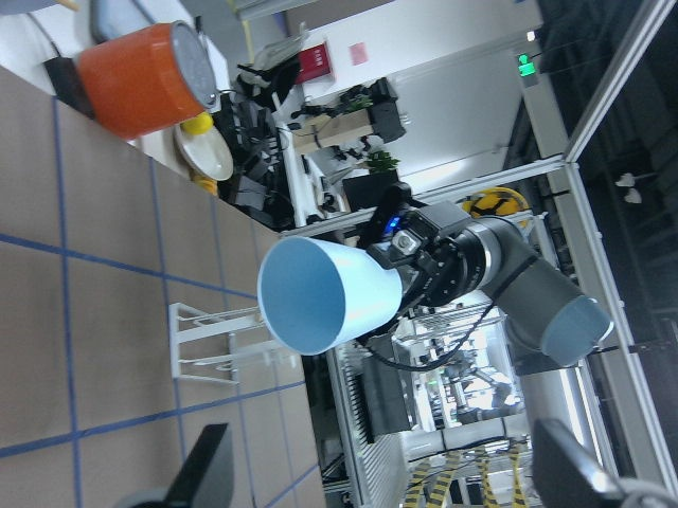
Q: Report the depth value at the spot at (533, 267).
A: Roughly 0.511 m from the viewpoint.
Q: Report the depth value at the spot at (232, 145).
A: Roughly 1.351 m from the viewpoint.
Q: Report the depth value at the spot at (126, 210).
A: Roughly 0.830 m from the viewpoint.
Q: Report the depth value at the spot at (225, 134).
A: Roughly 1.352 m from the viewpoint.
Q: Report the depth value at the spot at (202, 343).
A: Roughly 0.970 m from the viewpoint.
